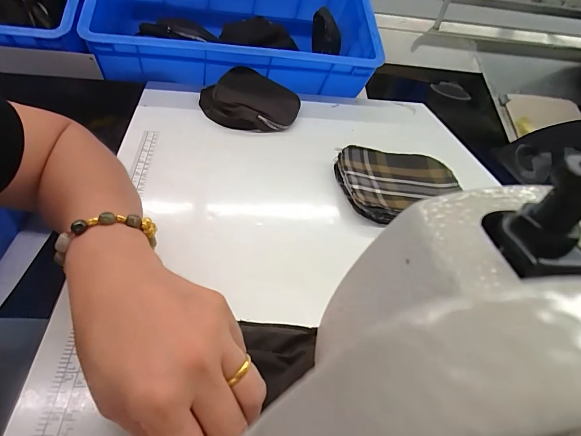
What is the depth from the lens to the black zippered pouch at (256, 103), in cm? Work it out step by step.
Opposite edges: (198, 99), (300, 99)
Actual span across the view ≈ 17.1 cm
Span in pixels = 300 − 198 = 102 px
Focal length ≈ 340 px
Distance from the camera = focal length × actual span ÷ span in pixels = 340 × 17.1 ÷ 102 = 57.0 cm
